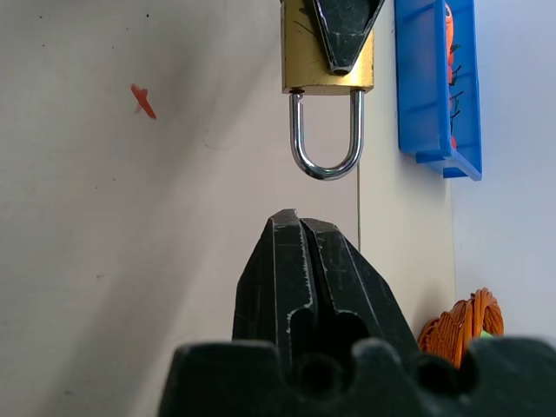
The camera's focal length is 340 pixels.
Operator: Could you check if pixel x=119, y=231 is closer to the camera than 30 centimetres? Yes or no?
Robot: yes
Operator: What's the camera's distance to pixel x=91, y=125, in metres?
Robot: 0.131 metres
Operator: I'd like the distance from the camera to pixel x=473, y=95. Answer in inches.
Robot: 21.0 inches
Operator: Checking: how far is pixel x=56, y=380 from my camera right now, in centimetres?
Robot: 11.3 centimetres
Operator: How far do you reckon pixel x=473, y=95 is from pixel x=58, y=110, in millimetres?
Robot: 585 millimetres
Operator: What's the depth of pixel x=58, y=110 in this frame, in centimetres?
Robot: 12.2 centimetres
